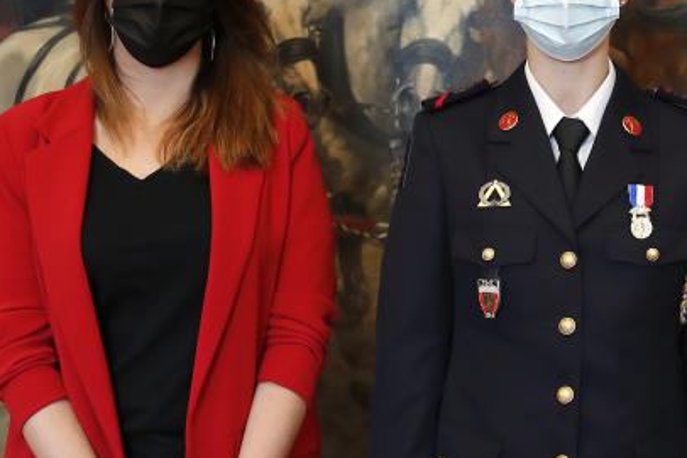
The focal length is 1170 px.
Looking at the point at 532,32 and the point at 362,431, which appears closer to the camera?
the point at 532,32

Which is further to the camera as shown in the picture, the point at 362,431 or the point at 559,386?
the point at 362,431

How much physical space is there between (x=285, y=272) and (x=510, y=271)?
1.40 feet

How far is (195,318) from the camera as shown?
206cm

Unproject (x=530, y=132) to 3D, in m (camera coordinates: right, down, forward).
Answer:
(0.33, -0.17, 2.03)

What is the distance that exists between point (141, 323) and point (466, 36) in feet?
4.48

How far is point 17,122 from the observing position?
6.98ft

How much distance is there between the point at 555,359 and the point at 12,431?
995 millimetres

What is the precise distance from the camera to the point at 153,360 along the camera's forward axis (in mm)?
2069

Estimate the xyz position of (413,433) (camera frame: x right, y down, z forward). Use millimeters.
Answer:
(120, 349, 2025)

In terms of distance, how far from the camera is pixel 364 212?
3126mm

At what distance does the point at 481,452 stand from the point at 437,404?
12cm

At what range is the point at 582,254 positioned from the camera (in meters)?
1.98

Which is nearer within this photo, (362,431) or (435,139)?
(435,139)

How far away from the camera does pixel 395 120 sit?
3083mm

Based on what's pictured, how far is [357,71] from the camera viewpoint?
3.08 meters

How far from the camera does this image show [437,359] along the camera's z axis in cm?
205

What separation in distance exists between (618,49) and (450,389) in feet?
4.36

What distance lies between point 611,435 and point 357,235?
1.29 metres

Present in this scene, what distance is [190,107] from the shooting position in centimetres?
217

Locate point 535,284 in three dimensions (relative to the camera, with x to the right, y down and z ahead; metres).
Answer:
(0.32, 0.09, 1.98)
